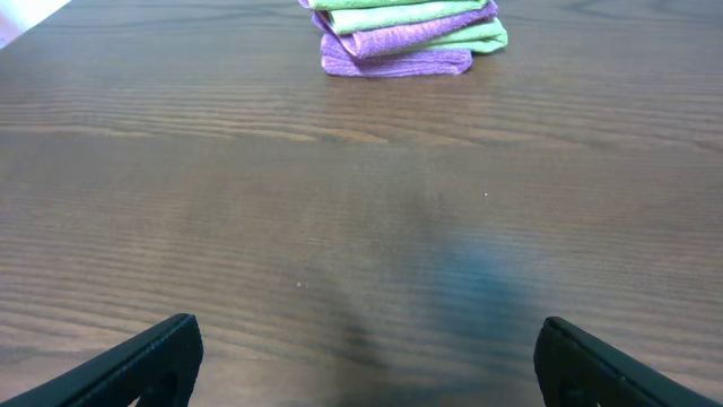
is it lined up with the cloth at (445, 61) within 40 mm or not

no

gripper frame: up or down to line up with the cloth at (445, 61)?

up

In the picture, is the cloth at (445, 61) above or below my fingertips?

above

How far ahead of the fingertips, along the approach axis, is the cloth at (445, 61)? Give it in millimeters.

314 mm

